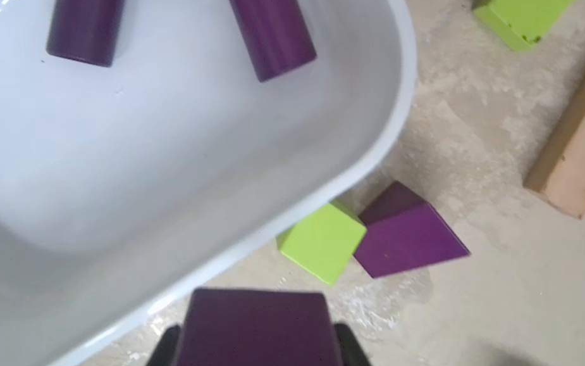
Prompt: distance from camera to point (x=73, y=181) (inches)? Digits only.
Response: 8.3

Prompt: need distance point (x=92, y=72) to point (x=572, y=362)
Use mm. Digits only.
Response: 285

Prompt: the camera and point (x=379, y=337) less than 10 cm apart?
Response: no

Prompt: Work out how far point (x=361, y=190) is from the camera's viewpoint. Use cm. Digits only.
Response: 22.6

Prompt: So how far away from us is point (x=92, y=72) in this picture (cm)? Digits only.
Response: 20.1

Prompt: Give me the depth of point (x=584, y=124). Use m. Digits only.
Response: 0.213

